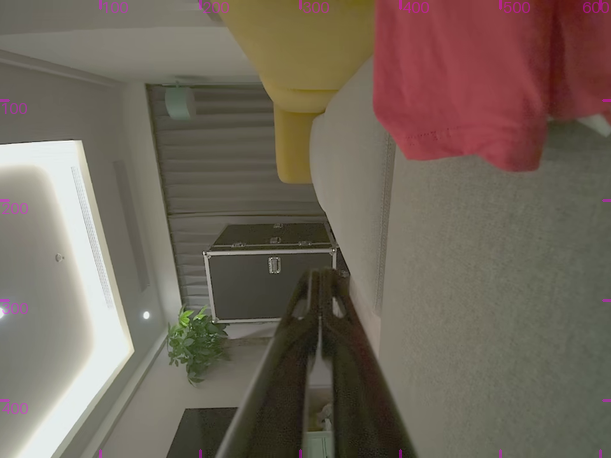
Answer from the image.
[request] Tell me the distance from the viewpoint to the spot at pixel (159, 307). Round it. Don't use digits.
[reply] four hundred twenty centimetres
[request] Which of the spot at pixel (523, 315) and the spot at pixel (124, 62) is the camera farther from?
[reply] the spot at pixel (124, 62)
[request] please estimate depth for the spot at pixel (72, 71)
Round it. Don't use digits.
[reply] two hundred fifty-seven centimetres
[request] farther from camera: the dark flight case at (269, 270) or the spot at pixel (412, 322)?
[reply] the dark flight case at (269, 270)
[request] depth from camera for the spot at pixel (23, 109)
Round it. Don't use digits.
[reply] two hundred twenty-four centimetres
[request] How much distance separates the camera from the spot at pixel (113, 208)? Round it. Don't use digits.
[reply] three hundred thirty-two centimetres
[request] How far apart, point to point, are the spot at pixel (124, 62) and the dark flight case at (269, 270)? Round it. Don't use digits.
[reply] one hundred ninety-four centimetres
